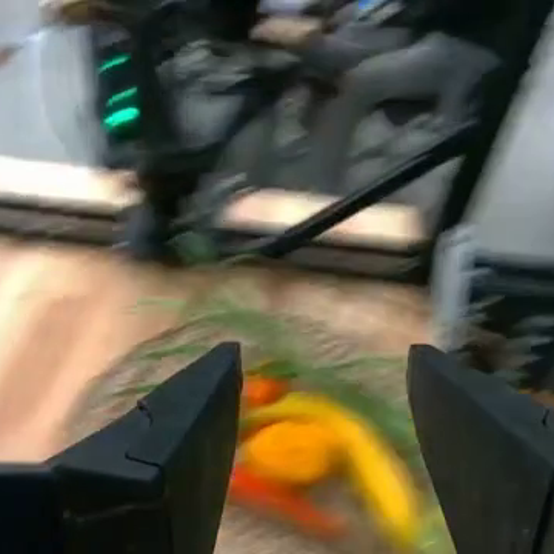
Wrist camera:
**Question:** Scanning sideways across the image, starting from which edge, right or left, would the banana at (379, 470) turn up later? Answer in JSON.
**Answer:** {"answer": "left"}

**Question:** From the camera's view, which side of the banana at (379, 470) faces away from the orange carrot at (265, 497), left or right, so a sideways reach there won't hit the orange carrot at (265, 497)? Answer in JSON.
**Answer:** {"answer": "right"}

